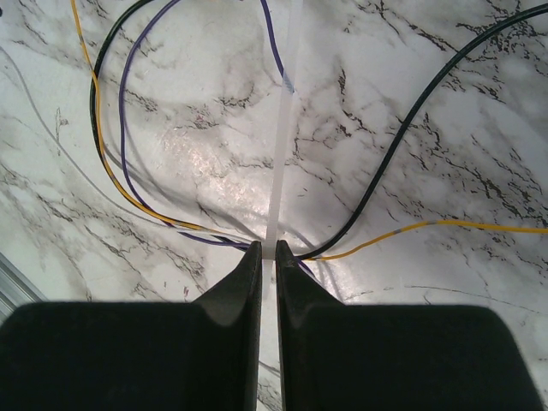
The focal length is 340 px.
At what distance from the camera does the spot at pixel (381,87) appear? Use meters. Digits only.

0.140

Using depth, how far is the spot at pixel (381,87) from the spot at pixel (509,13)? Use meters. Digits only.

0.049

Is the spot at pixel (509,13) out past 0.075 m from the camera?

yes

i need the depth for the spot at pixel (437,300)
Use meters. Digits only.

0.159

Give me the depth of the spot at pixel (338,83). Use meters. Digits only.

0.144

If I'm looking through this camera, how far away is the spot at pixel (530,217)? Use meters. Digits only.

0.137

